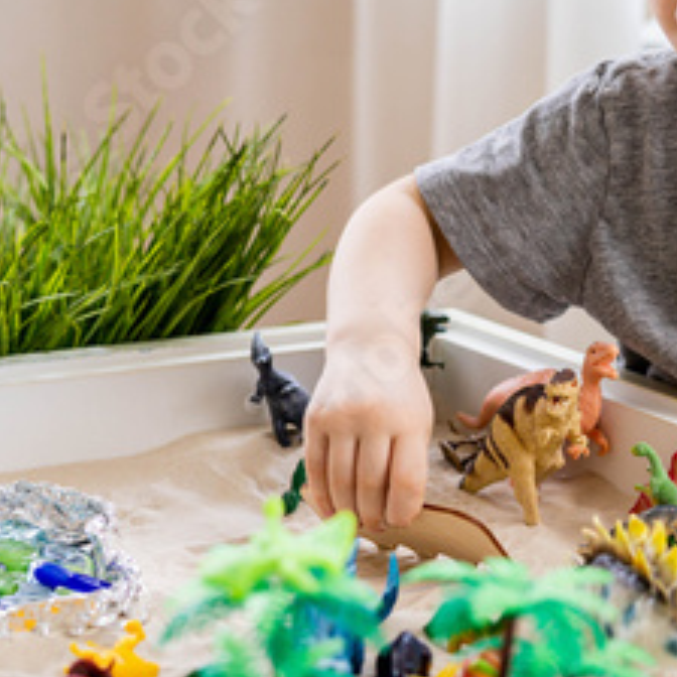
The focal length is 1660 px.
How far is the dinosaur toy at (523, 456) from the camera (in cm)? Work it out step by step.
Edges: (449, 463), (578, 374)
True span: about 7.9 cm
Span in pixels = sqrt((578 - 449)^2 + (463 - 374)^2) = 157 px
Depth = focal length * true span / span in pixels = 1660 * 7.9 / 157 = 83.5 cm
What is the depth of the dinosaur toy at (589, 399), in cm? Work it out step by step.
Edges: (456, 415), (602, 414)
True span: about 7.8 cm
Span in pixels = sqrt((602 - 456)^2 + (415 - 414)^2) = 146 px
Depth = focal length * true span / span in pixels = 1660 * 7.8 / 146 = 88.7 cm
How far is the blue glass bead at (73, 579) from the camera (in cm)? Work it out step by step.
Edges: (37, 565), (103, 588)
True span: about 2.9 cm
Span in pixels = sqrt((103 - 37)^2 + (588 - 565)^2) = 70 px
Depth = focal length * true span / span in pixels = 1660 * 2.9 / 70 = 68.8 cm
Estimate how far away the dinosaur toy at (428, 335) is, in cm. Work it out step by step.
Edges: (435, 311), (434, 369)
True span: about 3.6 cm
Span in pixels = sqrt((435 - 434)^2 + (369 - 311)^2) = 58 px
Depth = focal length * true span / span in pixels = 1660 * 3.6 / 58 = 103.0 cm
